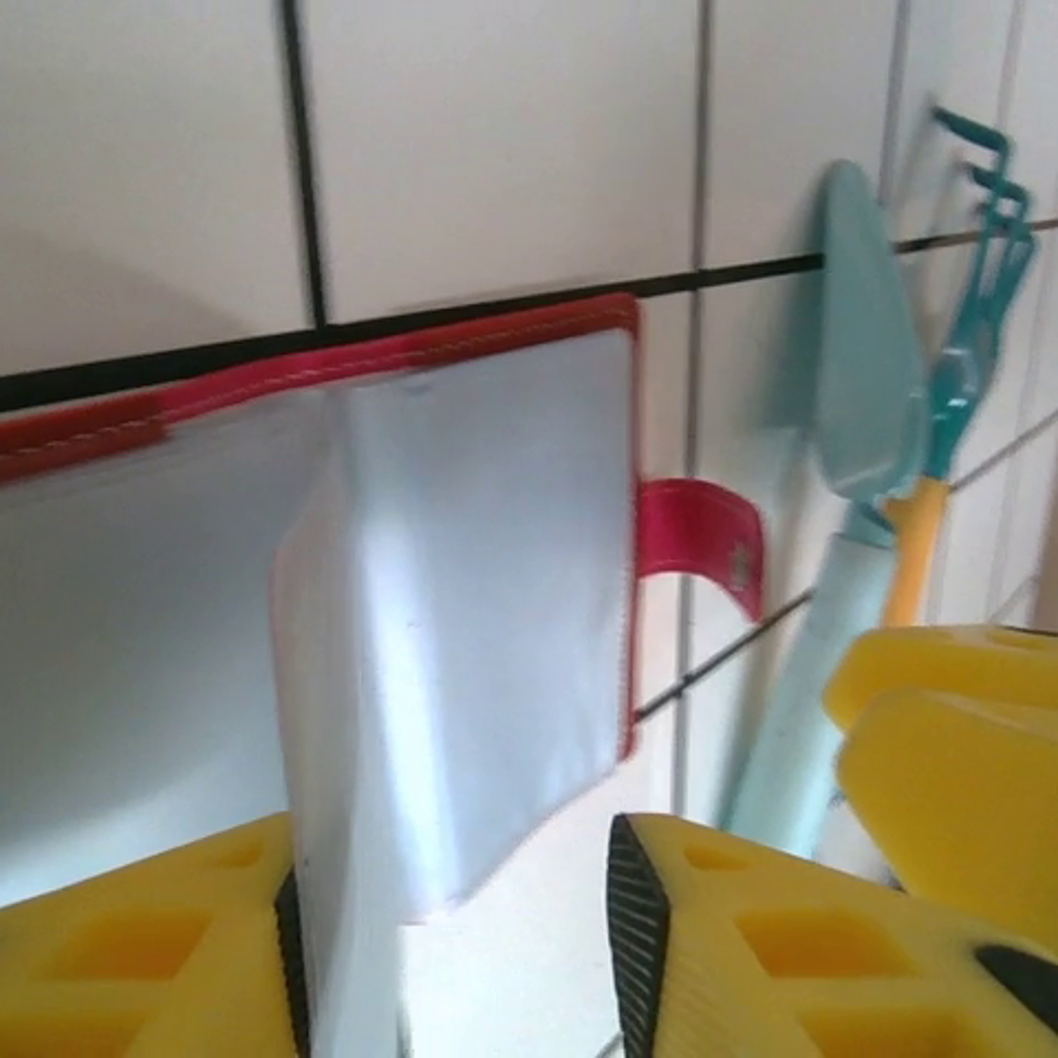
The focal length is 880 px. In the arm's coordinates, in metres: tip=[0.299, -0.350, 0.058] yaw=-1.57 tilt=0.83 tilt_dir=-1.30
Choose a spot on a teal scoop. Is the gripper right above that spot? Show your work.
Teal scoop: at (858, 331)
Where the gripper would land: (270, 731)
Offset right in the image: about 0.165 m
Offset up in the image: about 0.049 m
Image right, in the arm's axes = (cos(yaw), sin(yaw)) = (cos(-1.57), sin(-1.57)) = (0.001, -1.000)
Image up, in the arm's axes = (-sin(yaw), cos(yaw)) = (1.000, 0.001)
Move = offset right * image right + offset up * image up = 0.165 * (0.001, -1.000) + 0.049 * (1.000, 0.001) = (0.049, -0.165) m
Goal = tip + move = (0.299, -0.350) + (0.049, -0.165) = (0.348, -0.515) m
Length of the move = sqrt(0.049^2 + (-0.165)^2) = 0.172 m
Lined up (within 0.02 m)? 0.172 >= 0.02, so no
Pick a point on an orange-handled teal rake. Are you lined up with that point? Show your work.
Orange-handled teal rake: at (990, 210)
Where the gripper would land: (270, 731)
Offset right in the image: about 0.273 m
Offset up in the image: about 0.085 m
Image right, in the arm's axes = (cos(yaw), sin(yaw)) = (cos(-1.57), sin(-1.57)) = (0.001, -1.000)
Image up, in the arm's axes = (-sin(yaw), cos(yaw)) = (1.000, 0.001)
Move = offset right * image right + offset up * image up = 0.273 * (0.001, -1.000) + 0.085 * (1.000, 0.001) = (0.085, -0.273) m
Goal = tip + move = (0.299, -0.350) + (0.085, -0.273) = (0.384, -0.623) m
Length of the move = sqrt(0.085^2 + (-0.273)^2) = 0.286 m
Lined up (within 0.02 m)? 0.286 >= 0.02, so no
